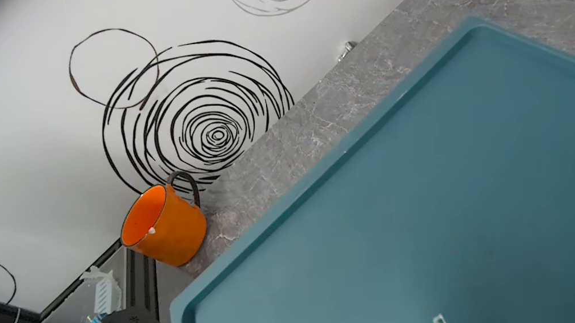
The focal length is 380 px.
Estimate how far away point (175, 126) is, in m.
0.65
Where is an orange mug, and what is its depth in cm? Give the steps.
Location: (163, 232)
Edge pixels: (136, 200), (205, 232)
Span in pixels = √((205 − 136)² + (232 − 200)²) = 76 px
True span ≈ 11.1 cm
Depth = focal length × true span / span in pixels = 380 × 11.1 / 76 = 55.5 cm
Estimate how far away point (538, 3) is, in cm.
46.9
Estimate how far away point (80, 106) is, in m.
0.57
